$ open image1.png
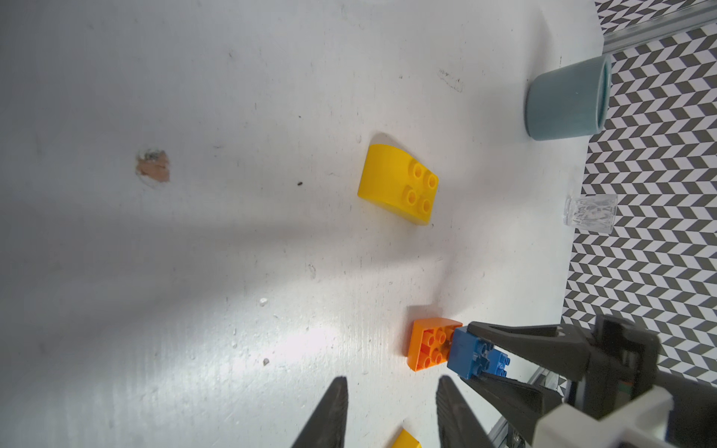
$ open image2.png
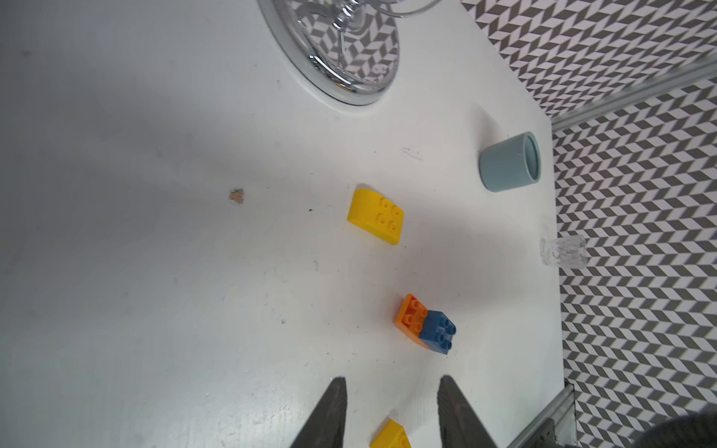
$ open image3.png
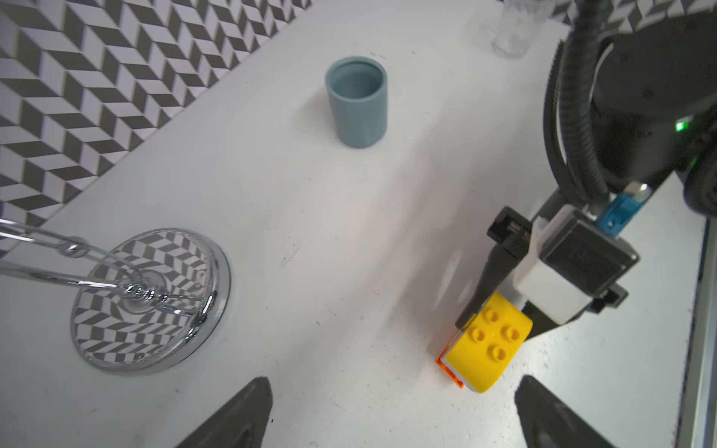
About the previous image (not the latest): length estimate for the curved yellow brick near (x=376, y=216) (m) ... 0.062
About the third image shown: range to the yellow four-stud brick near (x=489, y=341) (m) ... 0.180
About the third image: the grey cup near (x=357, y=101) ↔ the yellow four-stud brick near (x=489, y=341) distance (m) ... 0.255
